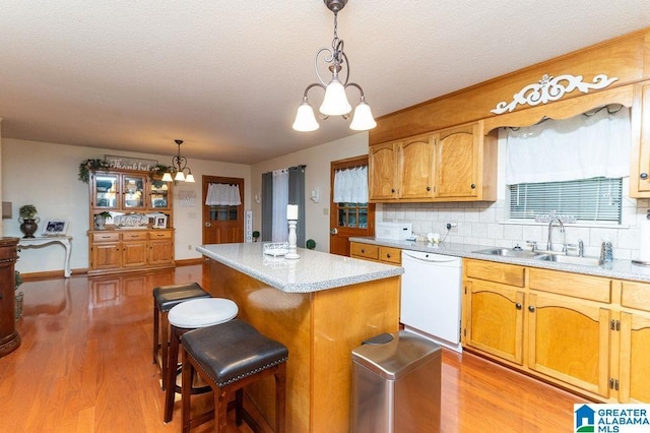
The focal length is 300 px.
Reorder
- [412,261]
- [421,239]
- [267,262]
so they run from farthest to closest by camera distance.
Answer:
[421,239] → [412,261] → [267,262]

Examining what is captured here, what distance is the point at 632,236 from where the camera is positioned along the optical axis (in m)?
2.19

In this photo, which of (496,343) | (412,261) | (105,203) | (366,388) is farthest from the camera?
(105,203)

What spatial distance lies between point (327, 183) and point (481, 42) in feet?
10.5

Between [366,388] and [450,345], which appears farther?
[450,345]

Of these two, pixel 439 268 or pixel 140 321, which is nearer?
pixel 439 268

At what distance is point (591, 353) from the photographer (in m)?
1.96

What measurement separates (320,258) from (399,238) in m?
1.70

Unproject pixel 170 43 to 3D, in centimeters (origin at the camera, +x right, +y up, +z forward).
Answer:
(-108, 121, 209)

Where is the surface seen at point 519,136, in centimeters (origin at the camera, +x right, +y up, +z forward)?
(183, 75, 281)

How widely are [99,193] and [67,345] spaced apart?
3.73m

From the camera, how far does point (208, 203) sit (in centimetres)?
698

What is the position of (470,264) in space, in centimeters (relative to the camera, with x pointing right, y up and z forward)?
(126, -42, 259)

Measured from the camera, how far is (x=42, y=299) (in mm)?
4113

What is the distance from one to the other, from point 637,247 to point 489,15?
6.40 feet

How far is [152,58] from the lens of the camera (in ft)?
7.55

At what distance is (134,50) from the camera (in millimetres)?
2188

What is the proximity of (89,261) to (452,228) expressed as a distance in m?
6.07

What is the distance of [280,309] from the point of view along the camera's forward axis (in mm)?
1709

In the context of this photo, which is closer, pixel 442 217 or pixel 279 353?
pixel 279 353

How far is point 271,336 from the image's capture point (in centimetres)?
181

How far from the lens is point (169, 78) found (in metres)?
2.64

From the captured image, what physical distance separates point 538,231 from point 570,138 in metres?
0.81
